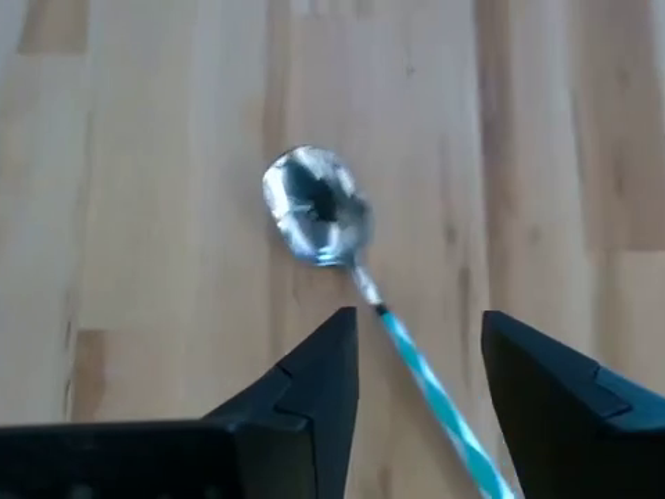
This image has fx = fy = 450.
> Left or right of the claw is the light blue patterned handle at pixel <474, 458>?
Right
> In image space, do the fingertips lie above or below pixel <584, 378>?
Above
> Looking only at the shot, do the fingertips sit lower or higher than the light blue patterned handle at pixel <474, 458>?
Higher
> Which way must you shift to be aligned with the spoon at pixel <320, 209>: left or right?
Left
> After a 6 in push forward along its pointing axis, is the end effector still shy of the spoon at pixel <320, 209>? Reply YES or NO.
NO
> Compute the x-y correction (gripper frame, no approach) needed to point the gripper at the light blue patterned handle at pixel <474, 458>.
Right 2.3 cm and down 8.3 cm
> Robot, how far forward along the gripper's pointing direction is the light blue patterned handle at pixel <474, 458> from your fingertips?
About 4.1 cm
